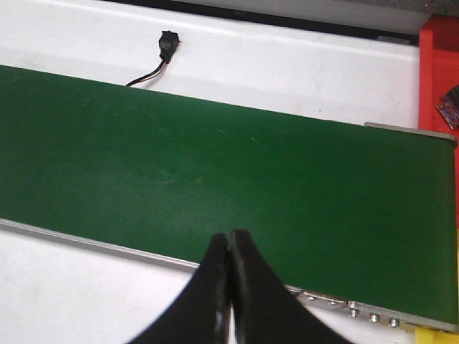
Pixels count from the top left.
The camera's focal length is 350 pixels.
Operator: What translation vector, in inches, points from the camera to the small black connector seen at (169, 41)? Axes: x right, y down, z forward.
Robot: (-2.8, -6.0, 17.3)
